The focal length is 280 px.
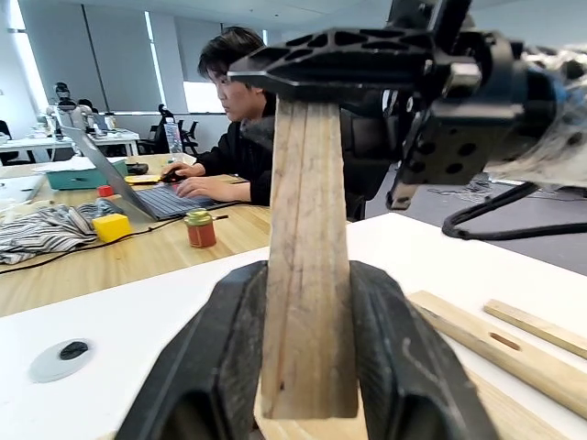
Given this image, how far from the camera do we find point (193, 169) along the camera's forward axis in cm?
102.1

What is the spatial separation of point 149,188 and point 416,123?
38.70 inches

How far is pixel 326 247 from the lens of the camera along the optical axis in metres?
0.09

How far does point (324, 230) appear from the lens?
93 millimetres

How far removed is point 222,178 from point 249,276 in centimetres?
107.5

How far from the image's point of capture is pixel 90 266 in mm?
486

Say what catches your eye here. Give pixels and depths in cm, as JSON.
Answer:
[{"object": "leg", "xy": [308, 274], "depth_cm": 8.8}]

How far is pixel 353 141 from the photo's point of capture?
0.557 ft

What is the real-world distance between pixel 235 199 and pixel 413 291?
1.875ft

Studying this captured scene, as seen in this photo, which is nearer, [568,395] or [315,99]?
[315,99]

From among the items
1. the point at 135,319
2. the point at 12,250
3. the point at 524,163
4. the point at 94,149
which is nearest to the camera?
the point at 524,163

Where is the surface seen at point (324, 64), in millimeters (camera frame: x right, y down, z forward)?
(9, -72, 113)

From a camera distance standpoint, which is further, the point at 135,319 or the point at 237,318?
the point at 135,319

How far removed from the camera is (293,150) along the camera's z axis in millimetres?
108

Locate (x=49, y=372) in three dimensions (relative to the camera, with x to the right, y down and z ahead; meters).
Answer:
(-0.250, 0.129, 0.273)

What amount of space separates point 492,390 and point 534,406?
0.122ft

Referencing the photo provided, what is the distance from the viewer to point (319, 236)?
92mm

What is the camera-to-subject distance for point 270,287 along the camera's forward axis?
8.6cm
